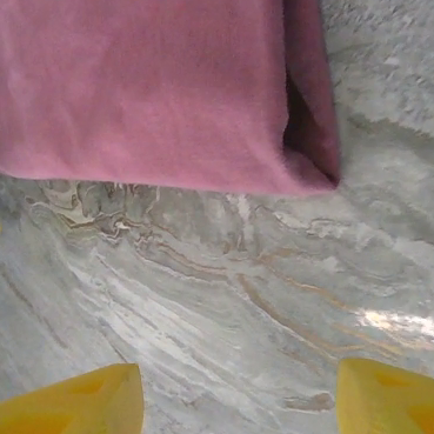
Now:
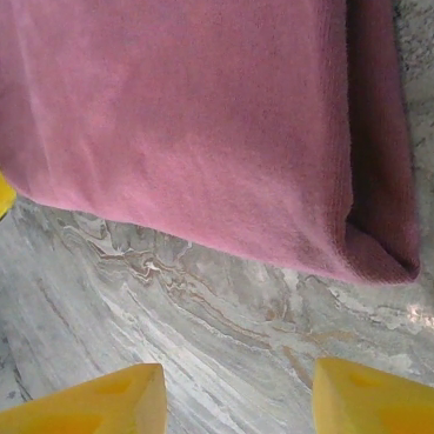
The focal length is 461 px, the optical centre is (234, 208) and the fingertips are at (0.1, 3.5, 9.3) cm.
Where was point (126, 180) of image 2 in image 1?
[104, 135]
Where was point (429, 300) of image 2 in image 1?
[348, 207]
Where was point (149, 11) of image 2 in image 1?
out of view
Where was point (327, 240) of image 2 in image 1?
[270, 153]
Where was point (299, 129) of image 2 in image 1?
[249, 66]
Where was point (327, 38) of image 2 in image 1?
out of view
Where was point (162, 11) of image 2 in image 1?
out of view
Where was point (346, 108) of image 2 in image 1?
[282, 49]
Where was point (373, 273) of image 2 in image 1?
[305, 182]
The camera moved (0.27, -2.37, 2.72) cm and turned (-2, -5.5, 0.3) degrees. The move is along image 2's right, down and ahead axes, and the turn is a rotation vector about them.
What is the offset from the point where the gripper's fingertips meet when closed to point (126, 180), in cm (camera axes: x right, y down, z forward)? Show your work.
Match in image 1: (104, 135)
Lens distortion: small
Corrected for the turn = (104, 135) rotated by (2, 5.5, -0.3) degrees = (150, 121)
Parallax in y = 121 - 180 = -59 px
Pixels from centre = 121 - 208 = -87 px
Depth = (focal length * move down - pixels from centre * move ahead) / parallax = (461 * (-2.37) - (-87) * 2.72) / (-59) = (-1092.57 - (-236.64)) / (-59) = -855.93 / (-59) = 14.5 cm
Right of the camera = (x - centre x) * depth / focal length = (126 - 234) * 14.5 / 461 = -3.4 cm
Down from the camera = (y - centre y) * depth / focal length = (180 - 208) * 14.5 / 461 = -0.9 cm
Offset = (right, down, depth) - fingertips = (-3.4, -0.9, 14.5) - (0.1, 3.5, 9.3) = (-3.5, -4.4, 5.2) cm
Between the fingers? no
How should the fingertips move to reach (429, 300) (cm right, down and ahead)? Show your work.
Match in image 1: (348, 207)
Lens distortion: small
Corrected for the turn = (348, 207) rotated by (2, 5.5, -0.3) degrees = (396, 190)
Parallax in y = 190 - 300 = -110 px
Pixels from centre = 190 - 208 = -18 px
Depth = (focal length * move down - pixels from centre * move ahead) / parallax = (461 * (-2.37) - (-18) * 2.72) / (-110) = (-1092.57 - (-48.96)) / (-110) = -1043.61 / (-110) = 9.5 cm
Right of the camera = (x - centre x) * depth / focal length = (429 - 234) * 9.5 / 461 = 4.0 cm
Down from the camera = (y - centre y) * depth / focal length = (300 - 208) * 9.5 / 461 = 1.9 cm
Offset = (right, down, depth) - fingertips = (4.0, 1.9, 9.5) - (0.1, 3.5, 9.3) = (3.9, -1.6, 0.2) cm
Between the fingers? maybe
